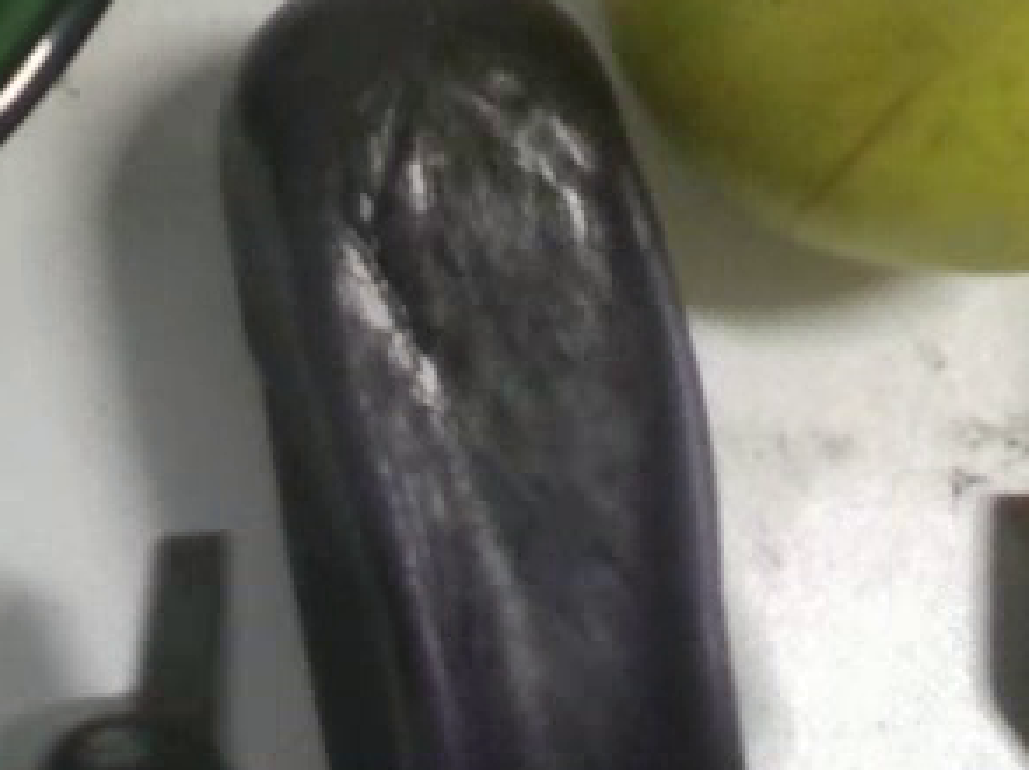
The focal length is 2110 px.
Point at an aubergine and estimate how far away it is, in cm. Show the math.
Position in the image: (467, 327)
Edge pixels: (285, 501), (704, 421)
Apparent span = √((704 − 285)² + (501 − 421)²) = 427 px
Actual span ≈ 4.1 cm
Distance = focal length × actual span / apparent span = 2110 × 4.1 / 427 = 20.3 cm
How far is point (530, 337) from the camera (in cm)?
20.1
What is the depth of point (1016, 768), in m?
0.231
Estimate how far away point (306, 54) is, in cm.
20.8
